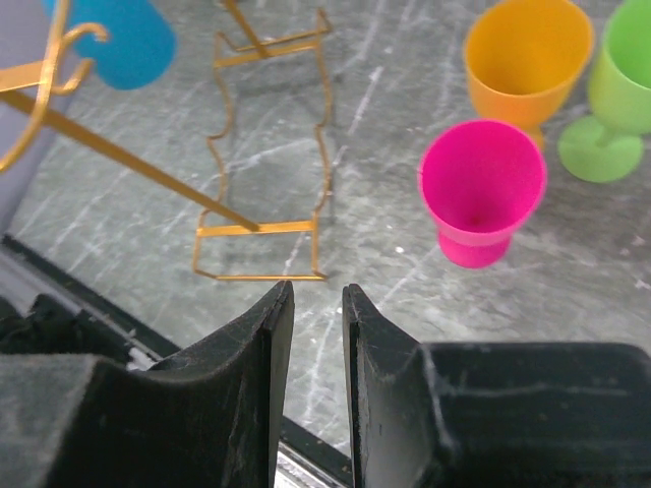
1. The rack @ 39,73 sits on which side of the fingers, left or right? Reply in plain English.
Pretty sure it's left.
2. remaining gripper advance to the rack @ 39,73? Reply in plain English.
96 millimetres from the fingertips.
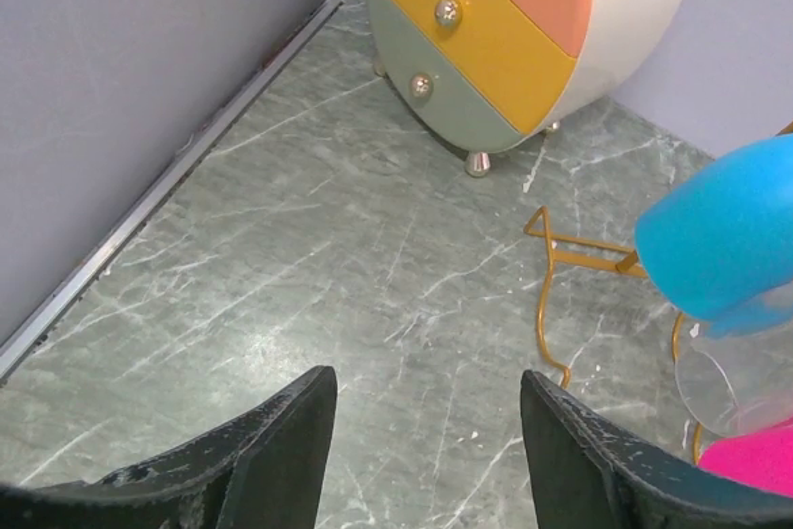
3. The blue bowl @ 766,210 sits on which side of the fingers, left or right? Reply in plain English.
Pretty sure it's right.
4. remaining gripper advance to the blue bowl @ 766,210? Reply in plain English.
120 millimetres from the fingertips.
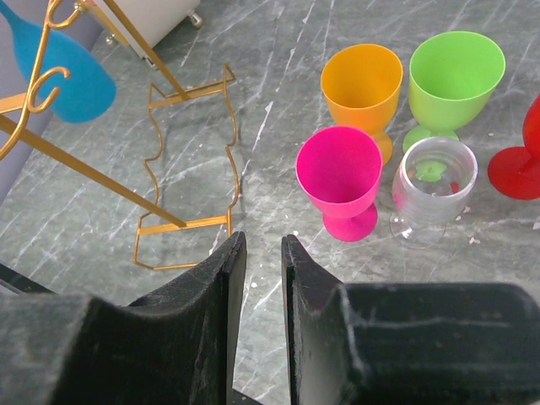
5. The red goblet @ 515,168 sits on which side of the fingers, left or right? Reply in plain English.
Pretty sure it's right.
6. remaining gripper advance to the red goblet @ 515,168? Reply in plain English.
220 millimetres from the fingertips.
